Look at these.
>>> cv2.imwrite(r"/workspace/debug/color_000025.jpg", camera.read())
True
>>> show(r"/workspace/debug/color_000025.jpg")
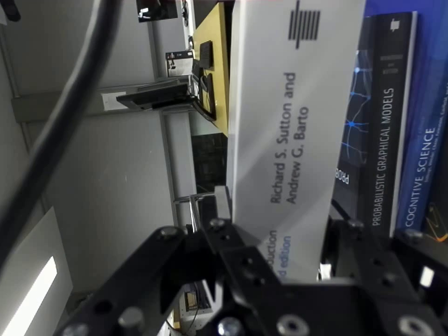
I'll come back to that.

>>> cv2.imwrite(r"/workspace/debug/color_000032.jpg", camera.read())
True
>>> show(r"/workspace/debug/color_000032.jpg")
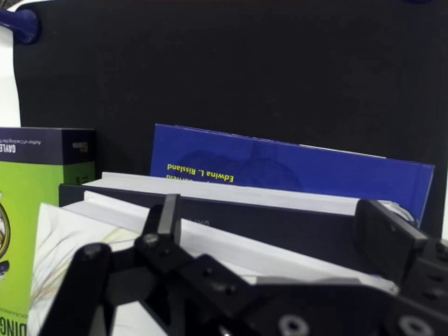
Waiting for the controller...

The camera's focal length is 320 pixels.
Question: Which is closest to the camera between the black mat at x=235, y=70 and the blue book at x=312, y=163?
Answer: the blue book

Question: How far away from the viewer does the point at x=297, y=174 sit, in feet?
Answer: ~0.7 ft

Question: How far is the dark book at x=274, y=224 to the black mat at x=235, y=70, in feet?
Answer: ~0.4 ft

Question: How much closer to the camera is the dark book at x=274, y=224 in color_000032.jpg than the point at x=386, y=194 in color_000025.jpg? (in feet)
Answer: 0.6 ft

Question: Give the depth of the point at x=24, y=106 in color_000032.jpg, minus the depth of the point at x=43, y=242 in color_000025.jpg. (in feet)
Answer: -9.6 ft

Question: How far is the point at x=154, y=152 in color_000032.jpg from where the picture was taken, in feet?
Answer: ~0.8 ft

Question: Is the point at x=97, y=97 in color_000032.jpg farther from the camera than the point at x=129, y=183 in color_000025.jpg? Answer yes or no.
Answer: no

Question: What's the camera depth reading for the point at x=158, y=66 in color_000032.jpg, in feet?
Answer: ~0.9 ft

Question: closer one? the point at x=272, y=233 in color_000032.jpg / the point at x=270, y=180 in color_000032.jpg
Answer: the point at x=272, y=233 in color_000032.jpg

